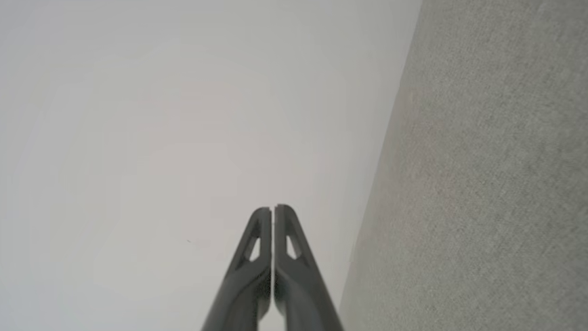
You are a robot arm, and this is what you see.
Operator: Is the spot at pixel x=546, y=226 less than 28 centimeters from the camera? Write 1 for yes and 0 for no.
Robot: 1
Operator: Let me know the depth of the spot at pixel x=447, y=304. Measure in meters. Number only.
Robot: 0.254
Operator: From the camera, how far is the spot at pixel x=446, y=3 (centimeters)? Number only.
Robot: 28.3
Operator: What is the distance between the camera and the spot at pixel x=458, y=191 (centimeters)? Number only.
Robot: 24.4
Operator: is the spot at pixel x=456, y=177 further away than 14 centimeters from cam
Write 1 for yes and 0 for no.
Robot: 1
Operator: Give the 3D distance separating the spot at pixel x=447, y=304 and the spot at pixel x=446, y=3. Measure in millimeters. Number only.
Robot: 239
